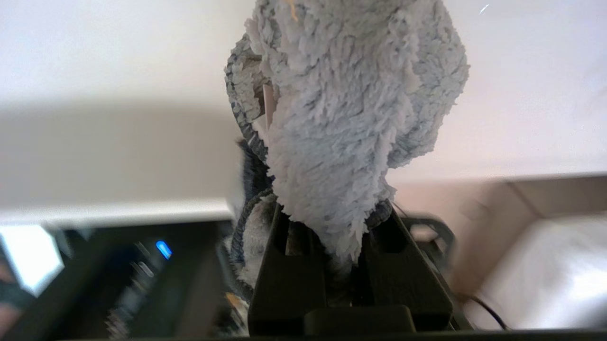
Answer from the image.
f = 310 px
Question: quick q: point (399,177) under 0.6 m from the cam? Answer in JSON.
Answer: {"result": true}

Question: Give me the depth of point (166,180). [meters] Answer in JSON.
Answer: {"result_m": 0.291}

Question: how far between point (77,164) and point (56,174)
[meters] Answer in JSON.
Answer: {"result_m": 0.026}

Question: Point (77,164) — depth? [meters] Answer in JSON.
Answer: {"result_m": 0.294}

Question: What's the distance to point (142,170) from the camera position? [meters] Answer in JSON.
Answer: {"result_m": 0.291}

